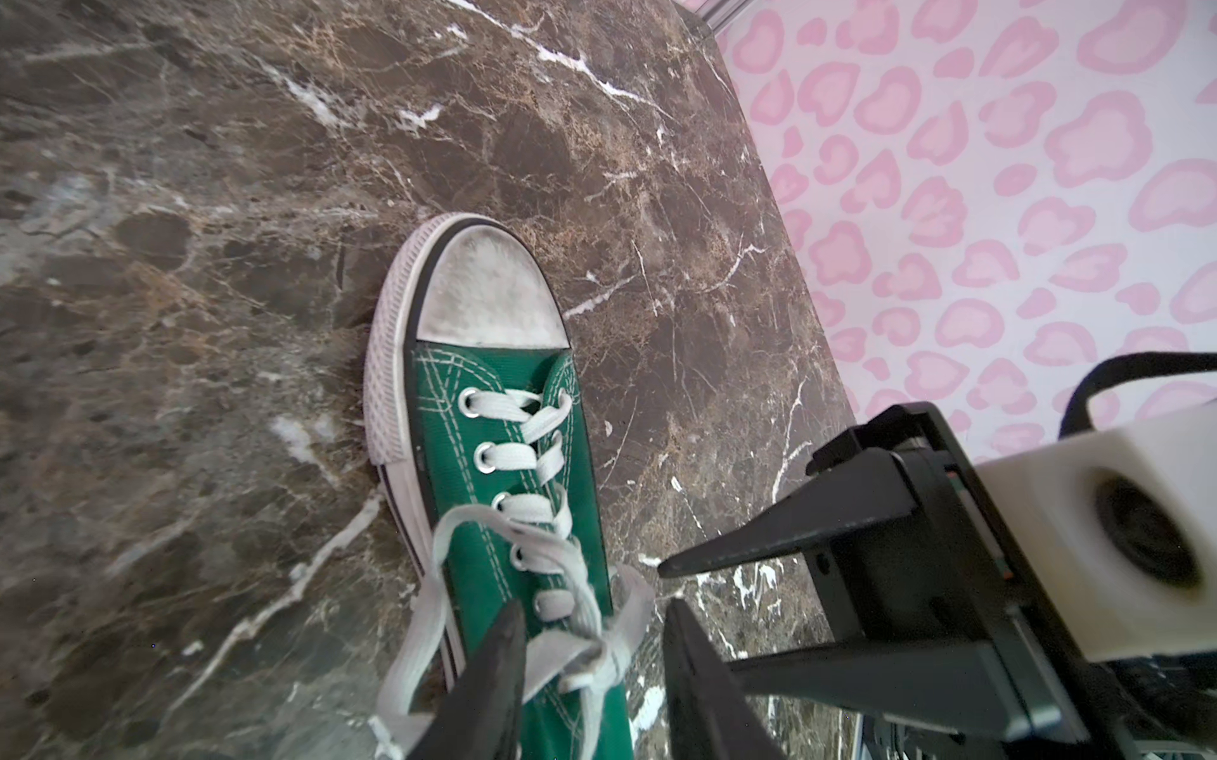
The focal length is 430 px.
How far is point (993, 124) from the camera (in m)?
0.52
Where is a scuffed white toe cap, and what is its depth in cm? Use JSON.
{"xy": [488, 299], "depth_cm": 15.5}
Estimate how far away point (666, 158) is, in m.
0.39
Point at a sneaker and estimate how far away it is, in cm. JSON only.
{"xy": [479, 452], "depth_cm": 14.2}
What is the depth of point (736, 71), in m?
0.64
